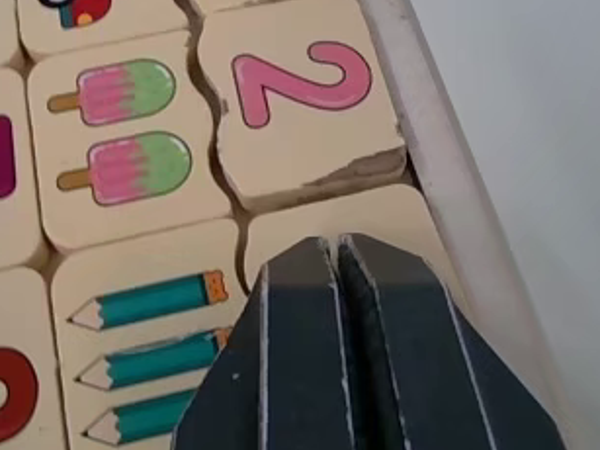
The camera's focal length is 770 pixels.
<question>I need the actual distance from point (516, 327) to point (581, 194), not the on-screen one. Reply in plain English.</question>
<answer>Straight line: 3 cm.</answer>
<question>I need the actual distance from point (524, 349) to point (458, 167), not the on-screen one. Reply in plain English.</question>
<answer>Straight line: 3 cm.</answer>
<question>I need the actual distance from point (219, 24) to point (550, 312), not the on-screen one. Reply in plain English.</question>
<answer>Straight line: 7 cm.</answer>
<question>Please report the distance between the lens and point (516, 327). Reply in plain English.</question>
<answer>Somewhere near 11 cm.</answer>
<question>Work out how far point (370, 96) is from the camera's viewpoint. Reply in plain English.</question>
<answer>Roughly 12 cm from the viewpoint.</answer>
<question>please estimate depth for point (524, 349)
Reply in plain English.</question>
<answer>I'd say 10 cm.</answer>
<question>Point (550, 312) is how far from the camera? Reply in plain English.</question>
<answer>Point (550, 312) sits about 11 cm away.</answer>
